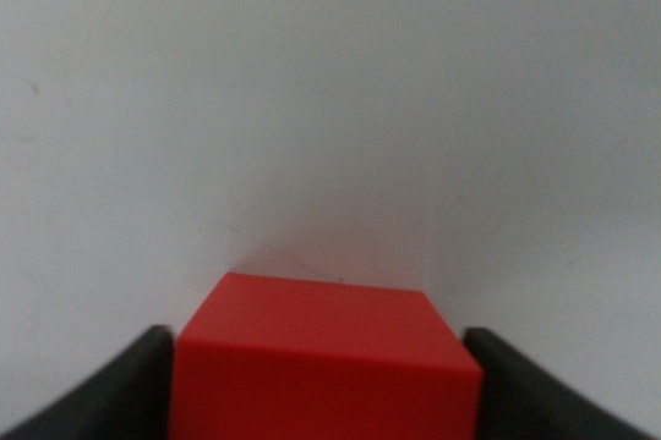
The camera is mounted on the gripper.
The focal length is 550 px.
How far is the red cube seen at column 322, row 361 from where the fingertips are, in centimeters? Digits only. 2.7
